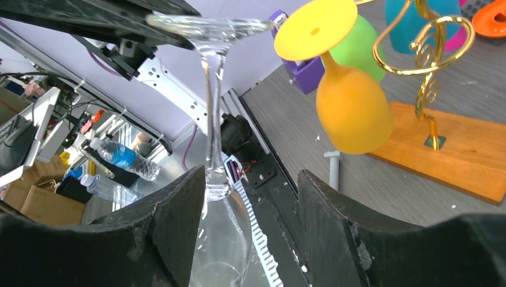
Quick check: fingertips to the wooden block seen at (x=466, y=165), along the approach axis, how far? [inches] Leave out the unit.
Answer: 5.6
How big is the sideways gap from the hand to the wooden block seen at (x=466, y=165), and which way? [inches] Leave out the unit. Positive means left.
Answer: -12.8
